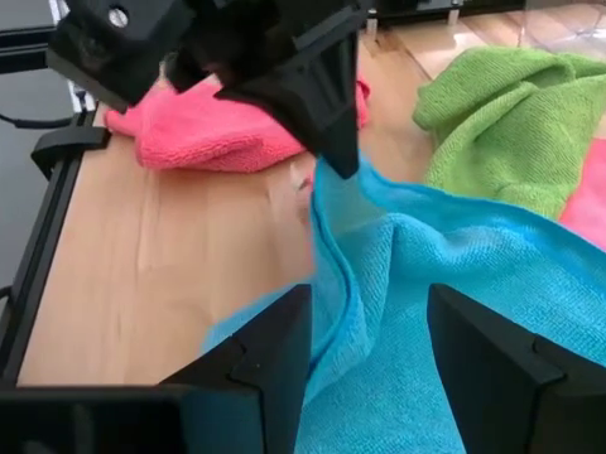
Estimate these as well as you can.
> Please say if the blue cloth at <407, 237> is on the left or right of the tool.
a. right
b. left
a. right
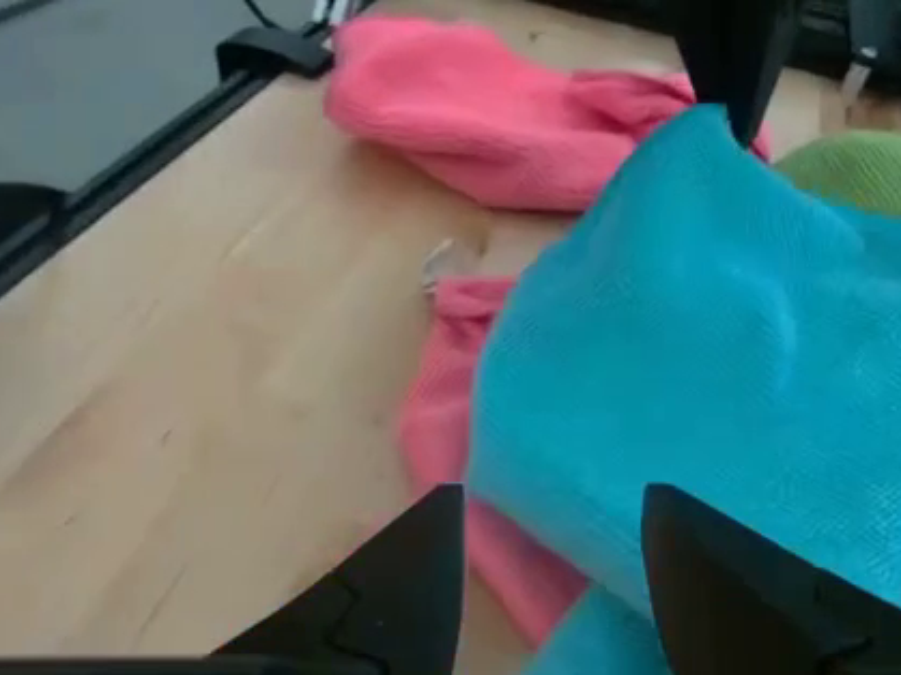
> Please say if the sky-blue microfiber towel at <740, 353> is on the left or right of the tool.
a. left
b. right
b. right
